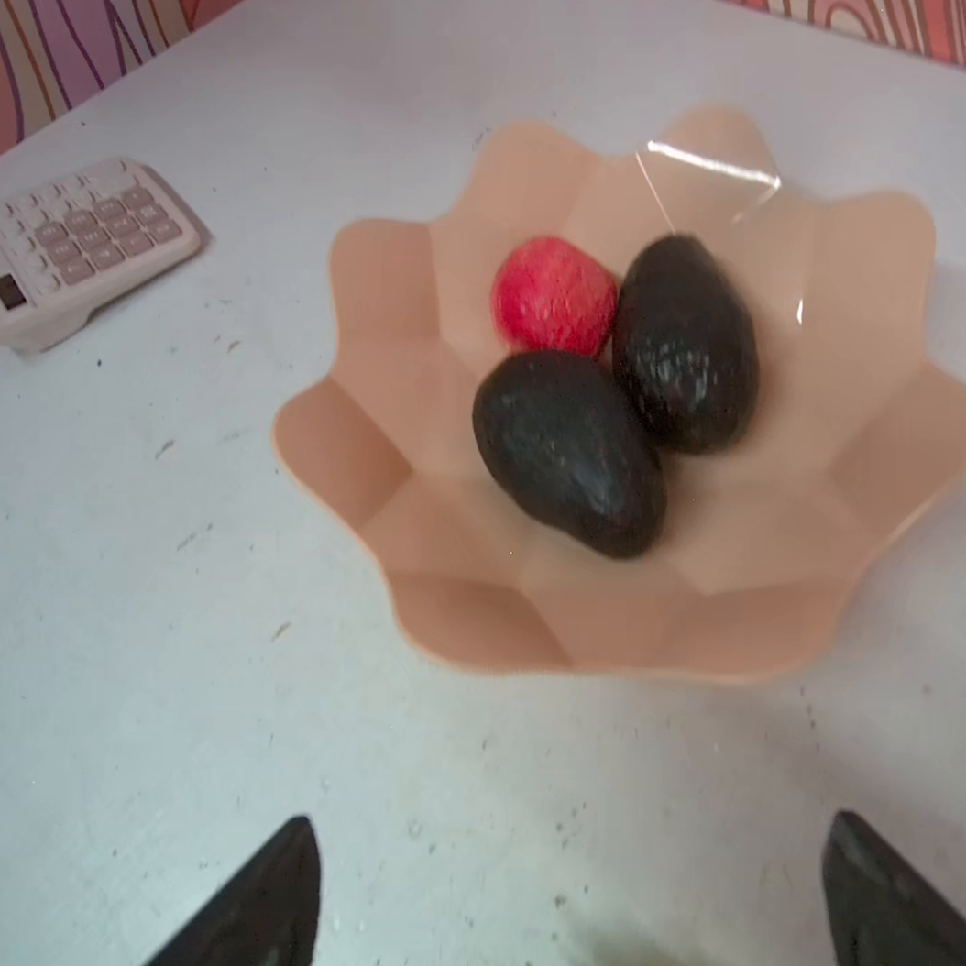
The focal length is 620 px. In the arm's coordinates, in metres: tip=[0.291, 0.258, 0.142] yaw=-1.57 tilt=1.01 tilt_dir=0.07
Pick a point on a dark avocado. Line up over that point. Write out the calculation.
Dark avocado: pixel (569, 454)
Where the gripper would land: (600, 866)
Error right in the image ≈ -0.004 m
Error up in the image ≈ 0.119 m
Image right, in the arm's axes = (cos(yaw), sin(yaw)) = (cos(-1.57), sin(-1.57)) = (0.001, -1.000)
Image up, in the arm's axes = (-sin(yaw), cos(yaw)) = (1.000, 0.001)
Move = error right × image right + error up × image up = -0.004 × (0.001, -1.000) + 0.119 × (1.000, 0.001) = (0.119, 0.004) m
Target = tip + move = (0.291, 0.258) + (0.119, 0.004) = (0.410, 0.262) m
Length of the move = √(0.119² + 0.004²) = 0.119 m
Lined up before the move (within 0.02 m)? 0.119 ≥ 0.02, so no
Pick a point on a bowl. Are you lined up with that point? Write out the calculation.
Bowl: pixel (868, 434)
Where the gripper would land: (600, 866)
Error right in the image ≈ 0.106 m
Error up in the image ≈ 0.128 m
Image right, in the arm's axes = (cos(yaw), sin(yaw)) = (cos(-1.57), sin(-1.57)) = (0.001, -1.000)
Image up, in the arm's axes = (-sin(yaw), cos(yaw)) = (1.000, 0.001)
Move = error right × image right + error up × image up = 0.106 × (0.001, -1.000) + 0.128 × (1.000, 0.001) = (0.128, -0.106) m
Target = tip + move = (0.291, 0.258) + (0.128, -0.106) = (0.419, 0.152) m
Length of the move = √(0.128² + (-0.106)²) = 0.166 m
Lined up (within 0.02 m)? 0.166 ≥ 0.02, so no
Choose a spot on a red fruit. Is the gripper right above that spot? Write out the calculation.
Red fruit: pixel (551, 285)
Where the gripper would land: (600, 866)
Error right in the image ≈ -0.011 m
Error up in the image ≈ 0.195 m
Image right, in the arm's axes = (cos(yaw), sin(yaw)) = (cos(-1.57), sin(-1.57)) = (0.001, -1.000)
Image up, in the arm's axes = (-sin(yaw), cos(yaw)) = (1.000, 0.001)
Move = error right × image right + error up × image up = -0.011 × (0.001, -1.000) + 0.195 × (1.000, 0.001) = (0.195, 0.011) m
Target = tip + move = (0.291, 0.258) + (0.195, 0.011) = (0.486, 0.269) m
Length of the move = √(0.195² + 0.011²) = 0.195 m
Lined up (within 0.02 m)? 0.195 ≥ 0.02, so no
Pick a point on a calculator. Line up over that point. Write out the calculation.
Calculator: pixel (1, 274)
Where the gripper would land: (600, 866)
Error right in the image ≈ -0.329 m
Error up in the image ≈ 0.276 m
Image right, in the arm's axes = (cos(yaw), sin(yaw)) = (cos(-1.57), sin(-1.57)) = (0.001, -1.000)
Image up, in the arm's axes = (-sin(yaw), cos(yaw)) = (1.000, 0.001)
Move = error right × image right + error up × image up = -0.329 × (0.001, -1.000) + 0.276 × (1.000, 0.001) = (0.276, 0.329) m
Target = tip + move = (0.291, 0.258) + (0.276, 0.329) = (0.567, 0.587) m
Length of the move = √(0.276² + 0.329²) = 0.429 m
Lined up before the move (within 0.02 m)? 0.429 ≥ 0.02, so no
